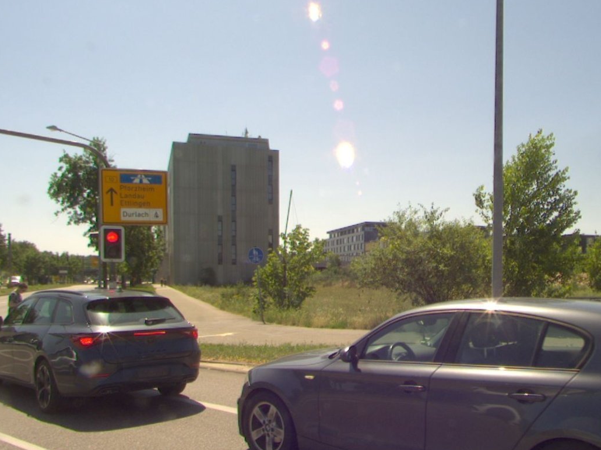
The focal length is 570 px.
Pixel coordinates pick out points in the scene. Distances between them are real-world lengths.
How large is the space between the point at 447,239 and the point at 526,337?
1376cm

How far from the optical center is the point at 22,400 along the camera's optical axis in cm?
799

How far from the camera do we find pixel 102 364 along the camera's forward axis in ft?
21.9

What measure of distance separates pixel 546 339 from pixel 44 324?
20.5 ft

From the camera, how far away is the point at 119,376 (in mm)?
6709

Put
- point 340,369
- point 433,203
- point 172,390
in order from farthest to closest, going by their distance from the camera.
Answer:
1. point 433,203
2. point 172,390
3. point 340,369

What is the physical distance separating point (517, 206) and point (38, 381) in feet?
49.6

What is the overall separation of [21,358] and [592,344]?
283 inches

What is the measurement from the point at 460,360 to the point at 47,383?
5477 mm

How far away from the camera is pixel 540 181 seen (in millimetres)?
17571

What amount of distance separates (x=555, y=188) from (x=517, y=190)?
1.31 meters

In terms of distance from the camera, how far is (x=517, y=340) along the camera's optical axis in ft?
14.9

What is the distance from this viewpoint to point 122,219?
665 inches

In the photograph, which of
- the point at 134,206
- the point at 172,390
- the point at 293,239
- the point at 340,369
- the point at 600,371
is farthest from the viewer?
the point at 293,239

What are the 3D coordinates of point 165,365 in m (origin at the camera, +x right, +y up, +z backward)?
(-1.60, -1.65, -7.08)

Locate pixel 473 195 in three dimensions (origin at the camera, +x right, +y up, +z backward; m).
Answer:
(5.65, 0.96, -18.30)

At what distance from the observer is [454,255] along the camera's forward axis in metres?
17.7

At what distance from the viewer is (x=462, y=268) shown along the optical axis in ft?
57.7

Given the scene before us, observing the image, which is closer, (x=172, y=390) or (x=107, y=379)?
(x=107, y=379)

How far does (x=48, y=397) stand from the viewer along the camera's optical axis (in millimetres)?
7202

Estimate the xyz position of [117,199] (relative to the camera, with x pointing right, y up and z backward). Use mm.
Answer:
(-5010, 627, -16922)

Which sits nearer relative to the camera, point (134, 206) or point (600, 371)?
point (600, 371)

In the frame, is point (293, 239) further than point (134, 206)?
Yes
